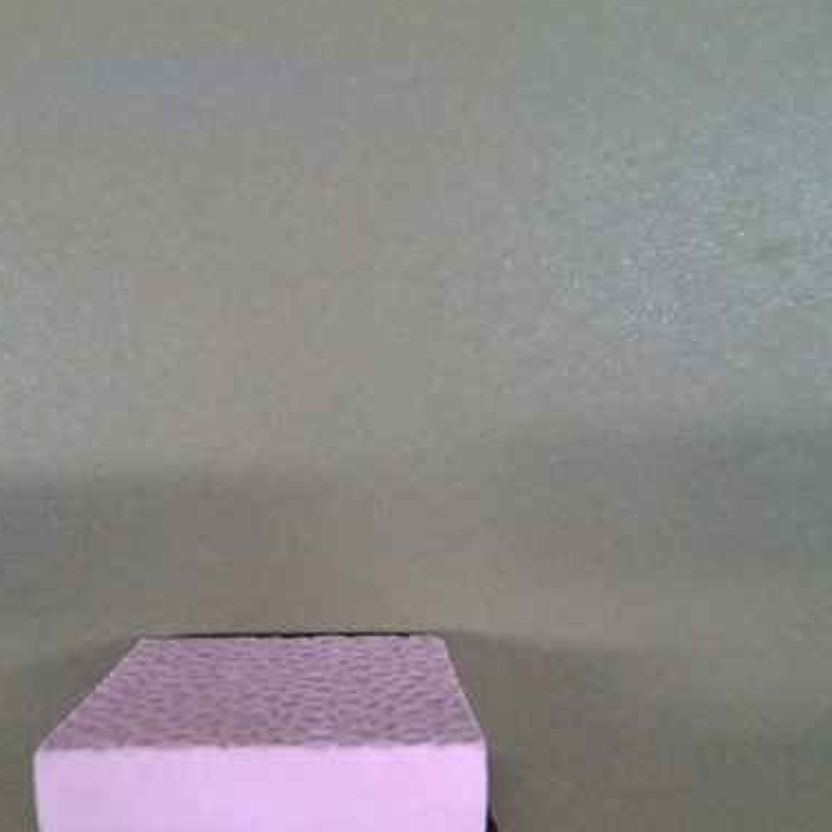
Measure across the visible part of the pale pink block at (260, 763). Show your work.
True size ≈ 5.8 cm
Endpoints: (36, 763), (485, 763)
Apparent size = 485 - 36 = 449 px
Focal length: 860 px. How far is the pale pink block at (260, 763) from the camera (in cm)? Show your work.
Distance = focal length * true size / apparent size = 860 * 5.8 / 449 = 11.1 cm
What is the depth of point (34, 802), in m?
0.182
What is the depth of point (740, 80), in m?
0.160
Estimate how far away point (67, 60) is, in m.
0.165
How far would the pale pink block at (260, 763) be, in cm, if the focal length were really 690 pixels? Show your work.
Distance = focal length * true size / apparent size = 690 * 5.8 / 449 = 8.9 cm
